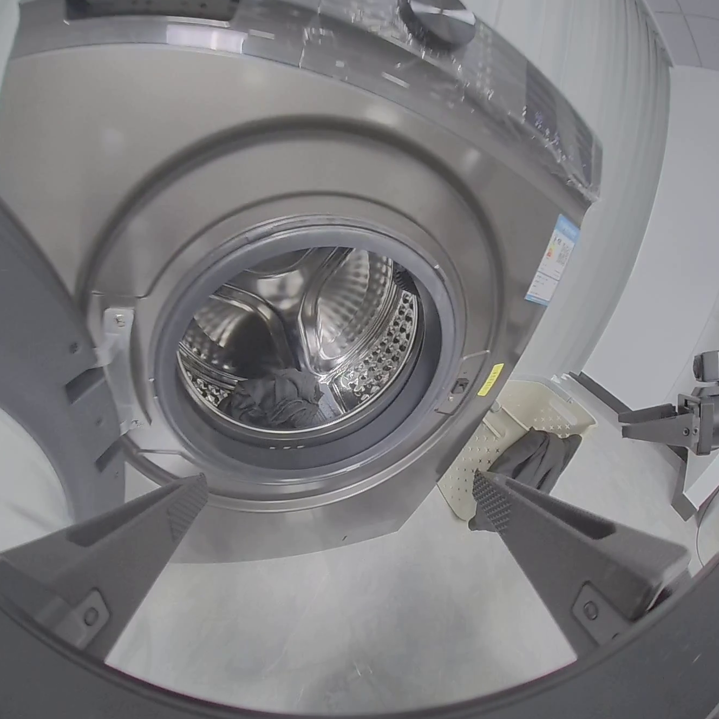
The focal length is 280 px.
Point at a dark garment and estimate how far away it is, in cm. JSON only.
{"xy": [282, 399], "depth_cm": 45.6}
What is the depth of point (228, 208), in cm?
18.7
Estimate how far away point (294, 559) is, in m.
0.50
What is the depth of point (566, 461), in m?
0.58
